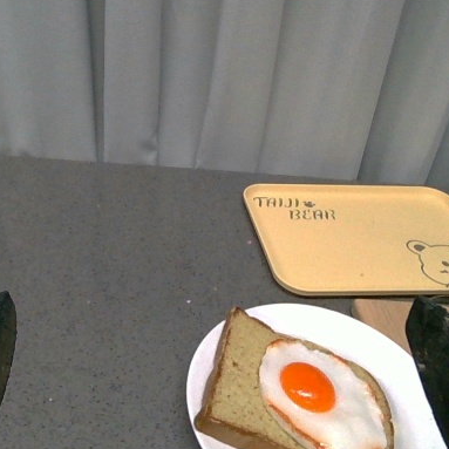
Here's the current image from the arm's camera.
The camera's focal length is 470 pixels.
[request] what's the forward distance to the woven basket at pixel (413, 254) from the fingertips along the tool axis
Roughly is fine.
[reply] Not in this picture.
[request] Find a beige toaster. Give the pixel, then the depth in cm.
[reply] Not visible.
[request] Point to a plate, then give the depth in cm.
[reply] (201, 379), 37 centimetres
